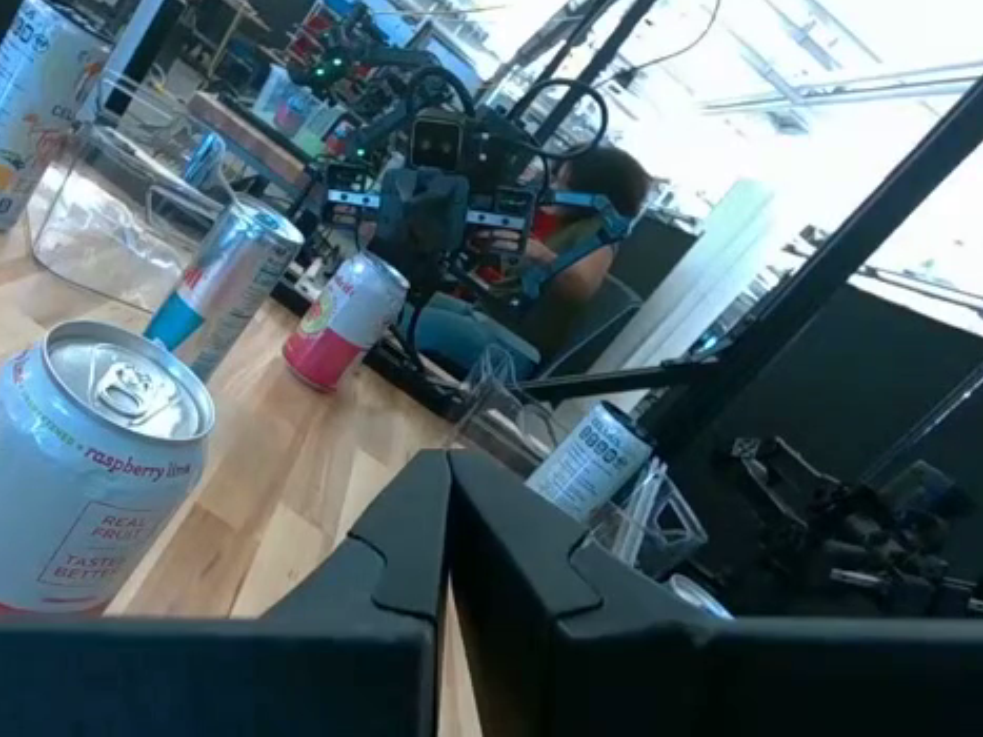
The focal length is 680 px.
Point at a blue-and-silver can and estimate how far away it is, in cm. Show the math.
Position in the image: (253, 241)
Edge pixels: (192, 264), (258, 308)
Size in pixels = sqrt((258 - 192)^2 + (308 - 264)^2) = 79 px
Actual size: about 4.8 cm
Distance = focal length * actual size / size in pixels = 680 * 4.8 / 79 = 41.3 cm
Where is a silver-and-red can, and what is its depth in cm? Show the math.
Position in the image: (360, 297)
Edge pixels: (303, 379), (386, 266)
Size in pixels = sqrt((386 - 303)^2 + (379 - 266)^2) = 140 px
Actual size: about 12.5 cm
Distance = focal length * actual size / size in pixels = 680 * 12.5 / 140 = 60.7 cm
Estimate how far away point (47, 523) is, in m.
0.183
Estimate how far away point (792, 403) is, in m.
2.949
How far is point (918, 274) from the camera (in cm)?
337.4
